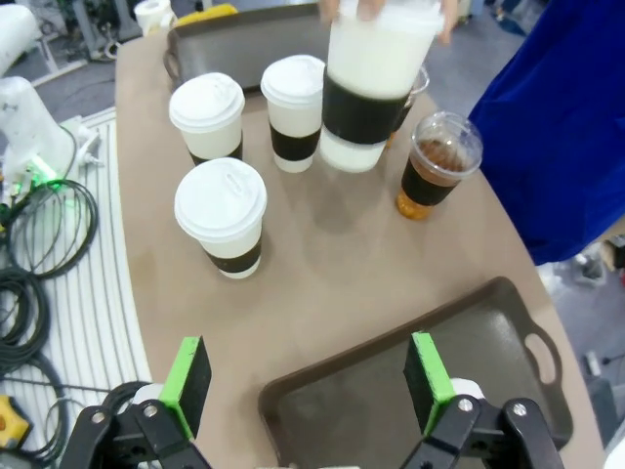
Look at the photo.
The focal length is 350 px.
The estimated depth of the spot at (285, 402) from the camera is 15.6 in.
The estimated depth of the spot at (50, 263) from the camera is 22.7 in.
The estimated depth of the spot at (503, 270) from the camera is 19.6 in.
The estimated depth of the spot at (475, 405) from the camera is 3.4 in.
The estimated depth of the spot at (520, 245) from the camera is 20.5 in.
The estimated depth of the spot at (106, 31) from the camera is 68.8 in.
